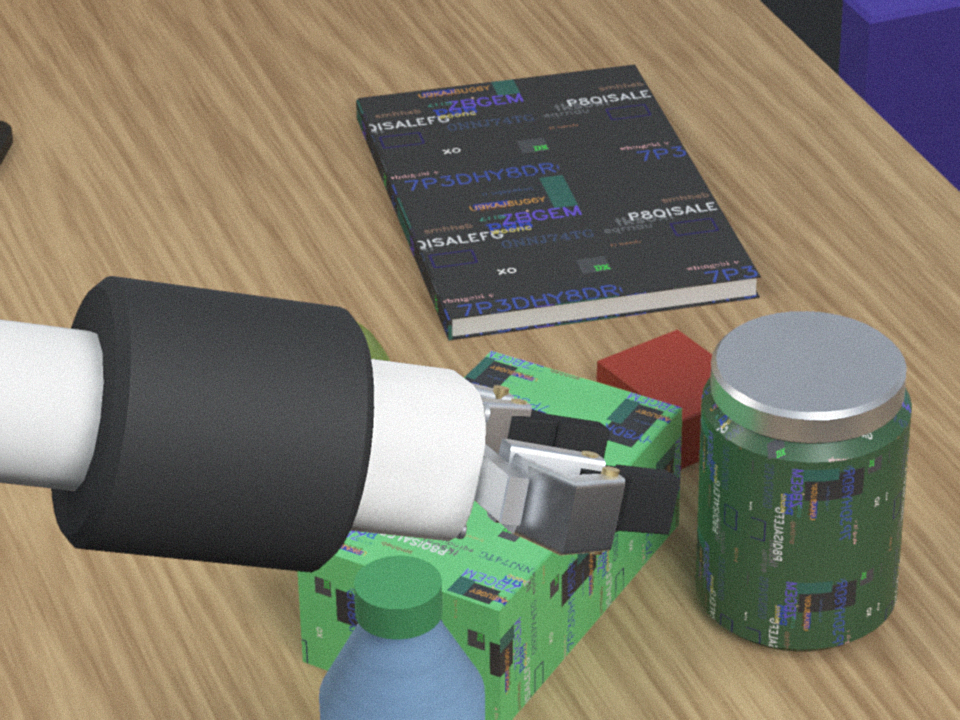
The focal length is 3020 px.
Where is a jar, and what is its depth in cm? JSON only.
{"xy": [802, 480], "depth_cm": 119.1}
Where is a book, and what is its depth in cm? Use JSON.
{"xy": [551, 202], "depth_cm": 153.0}
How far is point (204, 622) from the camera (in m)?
1.268
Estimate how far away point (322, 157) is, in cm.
159.8
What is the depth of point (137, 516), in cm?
74.8
